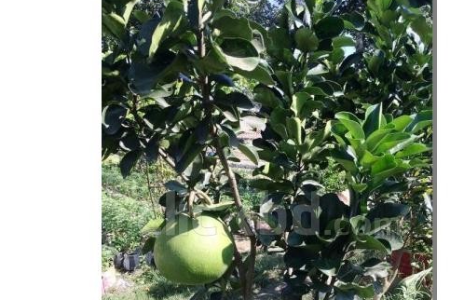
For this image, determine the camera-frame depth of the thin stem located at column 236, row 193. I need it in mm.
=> I'd estimate 1283 millimetres.
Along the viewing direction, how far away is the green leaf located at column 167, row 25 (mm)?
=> That's 954 millimetres.
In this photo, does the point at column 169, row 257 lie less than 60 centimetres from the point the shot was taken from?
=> No.
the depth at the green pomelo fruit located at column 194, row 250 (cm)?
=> Somewhere near 110.2 centimetres.
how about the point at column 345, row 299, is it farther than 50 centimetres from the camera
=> Yes.
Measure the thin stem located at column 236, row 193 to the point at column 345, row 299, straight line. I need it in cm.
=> Roughly 32.7 centimetres.
